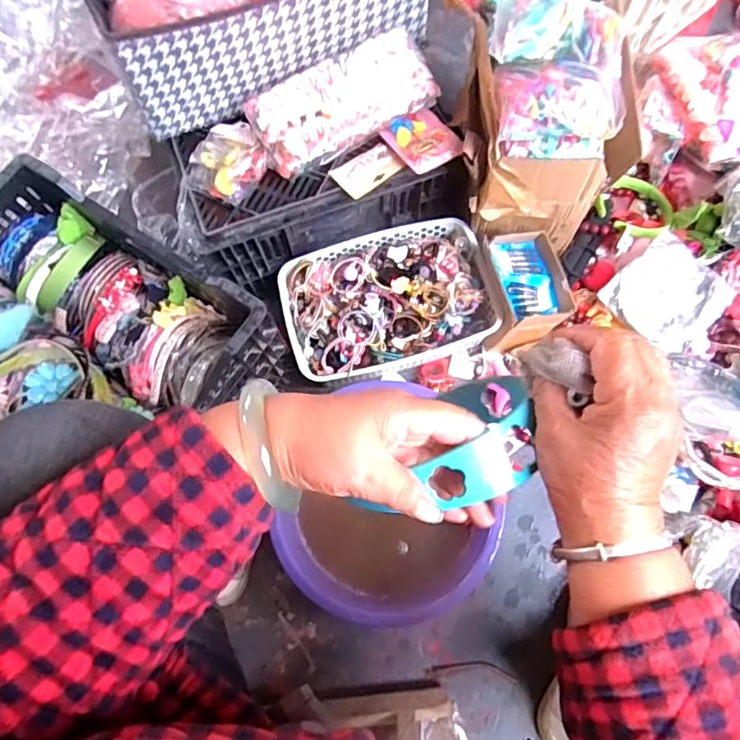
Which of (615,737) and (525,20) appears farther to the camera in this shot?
(525,20)

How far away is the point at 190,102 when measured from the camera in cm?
68.5

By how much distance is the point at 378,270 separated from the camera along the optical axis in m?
0.77

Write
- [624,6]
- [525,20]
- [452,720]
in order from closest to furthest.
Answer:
[525,20], [452,720], [624,6]

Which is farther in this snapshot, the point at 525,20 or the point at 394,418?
the point at 525,20

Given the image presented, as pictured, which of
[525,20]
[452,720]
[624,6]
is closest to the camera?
[525,20]

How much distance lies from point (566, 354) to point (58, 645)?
0.949ft

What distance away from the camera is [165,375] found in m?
0.68

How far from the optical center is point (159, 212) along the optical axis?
2.982ft

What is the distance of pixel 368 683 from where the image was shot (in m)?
0.72

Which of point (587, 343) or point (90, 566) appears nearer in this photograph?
point (90, 566)

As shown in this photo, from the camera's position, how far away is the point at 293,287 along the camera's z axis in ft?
2.55

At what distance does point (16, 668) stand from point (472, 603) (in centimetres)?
60.0

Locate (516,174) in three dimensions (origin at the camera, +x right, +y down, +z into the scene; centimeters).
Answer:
(17.9, -23.8, 65.2)

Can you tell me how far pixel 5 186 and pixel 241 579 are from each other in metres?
0.59

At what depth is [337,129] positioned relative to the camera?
2.184ft

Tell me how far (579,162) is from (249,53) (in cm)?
41.3

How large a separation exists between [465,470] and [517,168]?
1.578 ft

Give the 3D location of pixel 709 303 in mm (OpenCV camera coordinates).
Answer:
(504, -98, 795)

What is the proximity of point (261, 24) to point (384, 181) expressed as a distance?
0.23m

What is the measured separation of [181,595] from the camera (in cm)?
27.6

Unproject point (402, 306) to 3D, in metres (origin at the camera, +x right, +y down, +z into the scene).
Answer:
(0.045, -0.089, 0.753)

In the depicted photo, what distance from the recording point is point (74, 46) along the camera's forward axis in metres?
0.98
